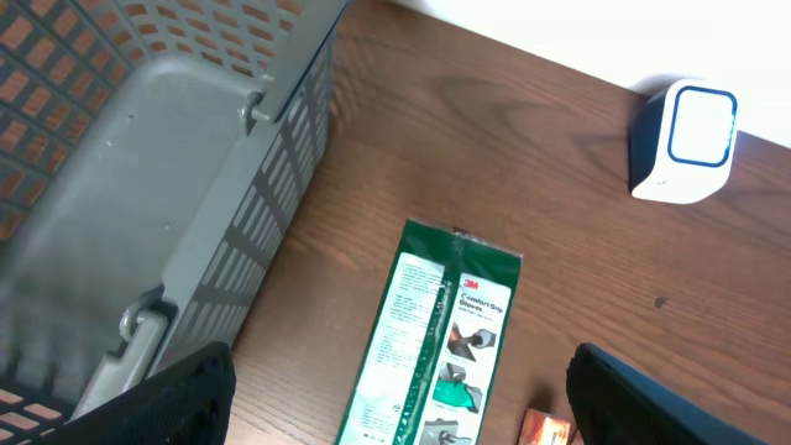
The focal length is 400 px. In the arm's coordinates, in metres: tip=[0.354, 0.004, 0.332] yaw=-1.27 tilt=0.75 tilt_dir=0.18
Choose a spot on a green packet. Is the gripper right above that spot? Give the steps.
Green packet: at (422, 393)
Where the gripper would land: (358, 345)
Gap right in the picture ≈ 0.065 m
Gap up in the picture ≈ -0.046 m
Picture right, in the arm's axes = (cos(yaw), sin(yaw)) = (cos(-1.27), sin(-1.27)) = (0.296, -0.955)
Picture up, in the arm's axes = (-sin(yaw), cos(yaw)) = (0.955, 0.296)
Move = gap right × picture right + gap up × picture up = 0.065 × (0.296, -0.955) + (-0.046) × (0.955, 0.296) = (-0.025, -0.076) m
Goal = tip + move = (0.354, 0.004) + (-0.025, -0.076) = (0.329, -0.072) m
Distance to move = √((-0.025)² + (-0.076)²) = 0.080 m
Lined up (within 0.02 m)? 0.080 ≥ 0.02, so no
